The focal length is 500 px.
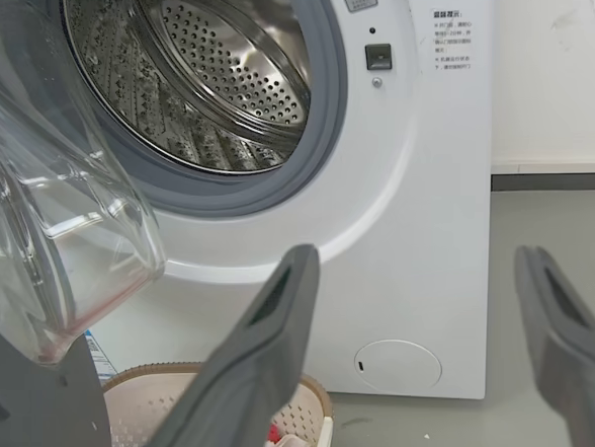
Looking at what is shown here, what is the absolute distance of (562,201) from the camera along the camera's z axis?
3.325 feet

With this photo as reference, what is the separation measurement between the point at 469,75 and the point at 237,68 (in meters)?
0.573

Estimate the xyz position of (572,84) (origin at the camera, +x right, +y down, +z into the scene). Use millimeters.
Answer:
(540, -280, 911)

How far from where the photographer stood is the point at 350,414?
703 millimetres

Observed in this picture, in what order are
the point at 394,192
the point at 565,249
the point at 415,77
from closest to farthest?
the point at 415,77 < the point at 394,192 < the point at 565,249

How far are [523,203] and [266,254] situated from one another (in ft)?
2.273

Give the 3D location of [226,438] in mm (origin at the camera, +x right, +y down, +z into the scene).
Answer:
(-10, 31, 75)

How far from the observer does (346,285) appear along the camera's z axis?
575 millimetres

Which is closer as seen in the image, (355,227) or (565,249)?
(355,227)

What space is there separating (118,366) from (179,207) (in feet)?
1.048

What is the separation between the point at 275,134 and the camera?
0.919 m

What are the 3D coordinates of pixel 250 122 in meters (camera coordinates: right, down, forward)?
(-0.081, -0.181, 0.932)

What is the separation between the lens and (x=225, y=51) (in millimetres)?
889

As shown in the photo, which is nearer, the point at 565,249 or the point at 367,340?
the point at 367,340

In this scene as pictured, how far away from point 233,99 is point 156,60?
135 millimetres

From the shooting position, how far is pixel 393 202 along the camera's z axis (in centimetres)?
49.2

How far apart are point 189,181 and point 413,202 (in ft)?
0.875

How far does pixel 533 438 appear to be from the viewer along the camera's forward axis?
23.51 inches

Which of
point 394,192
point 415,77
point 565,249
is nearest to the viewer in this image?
point 415,77

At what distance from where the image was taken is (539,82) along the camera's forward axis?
929 mm

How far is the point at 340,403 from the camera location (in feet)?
2.356

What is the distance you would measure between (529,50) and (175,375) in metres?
0.829
